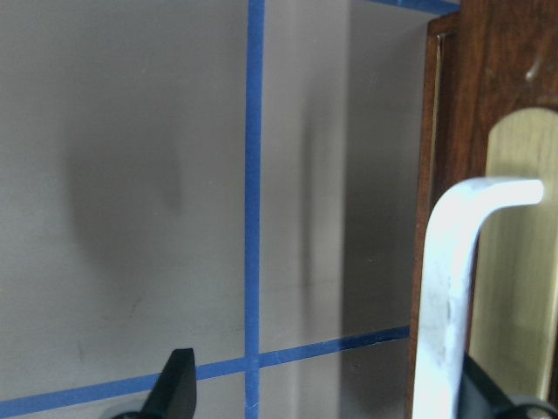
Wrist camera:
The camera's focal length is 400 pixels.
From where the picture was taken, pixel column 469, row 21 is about 17.8cm away.
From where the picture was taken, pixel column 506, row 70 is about 16.4cm away.
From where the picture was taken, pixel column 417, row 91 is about 28.8cm away.
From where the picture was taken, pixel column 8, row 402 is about 21.5cm away.
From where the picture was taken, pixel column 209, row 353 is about 25.7cm away.
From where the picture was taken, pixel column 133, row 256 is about 22.9cm away.
